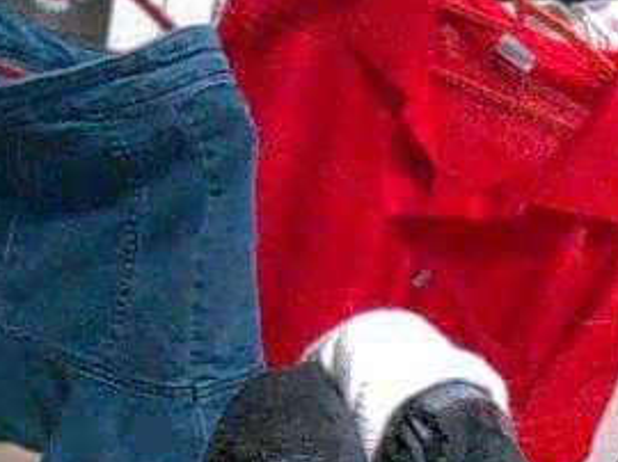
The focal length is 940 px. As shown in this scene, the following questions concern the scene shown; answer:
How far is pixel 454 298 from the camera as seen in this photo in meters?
0.708

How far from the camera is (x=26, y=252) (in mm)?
581

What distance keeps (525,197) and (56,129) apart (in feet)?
1.062

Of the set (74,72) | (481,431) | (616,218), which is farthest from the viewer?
(616,218)

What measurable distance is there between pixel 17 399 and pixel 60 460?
7.6cm

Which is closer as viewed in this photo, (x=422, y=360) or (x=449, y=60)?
(x=422, y=360)

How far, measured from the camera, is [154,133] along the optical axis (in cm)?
51.0

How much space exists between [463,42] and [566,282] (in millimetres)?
183

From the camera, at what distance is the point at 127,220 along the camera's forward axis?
0.546 metres

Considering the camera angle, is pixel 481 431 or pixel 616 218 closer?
pixel 481 431

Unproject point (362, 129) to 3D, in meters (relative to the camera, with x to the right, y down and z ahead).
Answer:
(0.038, -0.071, 0.682)

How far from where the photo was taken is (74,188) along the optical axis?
54.2cm

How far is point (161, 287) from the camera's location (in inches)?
21.44

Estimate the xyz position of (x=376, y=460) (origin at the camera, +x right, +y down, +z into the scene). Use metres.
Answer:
(0.006, 0.020, 0.079)

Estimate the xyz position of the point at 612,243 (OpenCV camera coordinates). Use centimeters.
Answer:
(21.1, 1.0, 65.3)

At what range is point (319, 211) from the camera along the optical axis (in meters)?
0.709

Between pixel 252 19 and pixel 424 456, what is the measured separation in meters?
0.641

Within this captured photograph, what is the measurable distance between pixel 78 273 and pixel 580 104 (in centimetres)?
34.9

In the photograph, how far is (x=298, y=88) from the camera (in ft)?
2.267

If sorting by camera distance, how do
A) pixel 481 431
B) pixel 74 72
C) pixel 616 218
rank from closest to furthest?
pixel 481 431
pixel 74 72
pixel 616 218

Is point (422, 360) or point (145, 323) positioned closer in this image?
point (422, 360)

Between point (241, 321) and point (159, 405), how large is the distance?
75mm

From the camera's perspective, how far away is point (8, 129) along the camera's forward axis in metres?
0.515
